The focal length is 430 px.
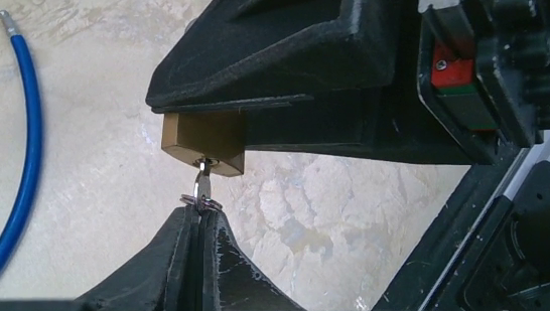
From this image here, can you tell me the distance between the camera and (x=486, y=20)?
7.7 cm

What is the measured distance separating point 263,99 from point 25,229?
10.65 inches

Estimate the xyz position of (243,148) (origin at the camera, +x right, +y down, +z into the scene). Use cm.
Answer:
(-1.2, -0.3, 15.7)

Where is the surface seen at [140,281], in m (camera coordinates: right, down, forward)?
(-0.026, 0.025, 0.082)

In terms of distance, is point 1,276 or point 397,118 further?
point 1,276

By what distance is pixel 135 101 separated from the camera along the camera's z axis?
1.227ft

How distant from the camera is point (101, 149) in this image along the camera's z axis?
0.345m

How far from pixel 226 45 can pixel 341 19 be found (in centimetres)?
4.7

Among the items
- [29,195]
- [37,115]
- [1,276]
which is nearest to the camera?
[1,276]

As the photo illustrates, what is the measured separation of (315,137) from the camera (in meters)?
0.146

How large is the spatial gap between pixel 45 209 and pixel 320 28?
30.0 centimetres

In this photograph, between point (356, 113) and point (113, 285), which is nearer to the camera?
point (113, 285)

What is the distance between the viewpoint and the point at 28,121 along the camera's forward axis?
1.068 feet

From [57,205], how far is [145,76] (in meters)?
0.141

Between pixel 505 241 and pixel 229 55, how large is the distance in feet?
1.286

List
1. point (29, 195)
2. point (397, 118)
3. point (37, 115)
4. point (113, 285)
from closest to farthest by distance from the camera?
point (113, 285) → point (397, 118) → point (29, 195) → point (37, 115)

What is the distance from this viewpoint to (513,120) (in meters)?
0.101

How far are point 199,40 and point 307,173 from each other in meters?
0.282

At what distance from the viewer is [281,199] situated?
0.378 meters

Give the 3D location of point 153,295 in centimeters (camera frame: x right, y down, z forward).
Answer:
(-2.1, 2.5, 7.5)

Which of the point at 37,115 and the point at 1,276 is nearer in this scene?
the point at 1,276

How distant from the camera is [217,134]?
146mm

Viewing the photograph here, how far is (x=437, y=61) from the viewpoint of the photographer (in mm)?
92
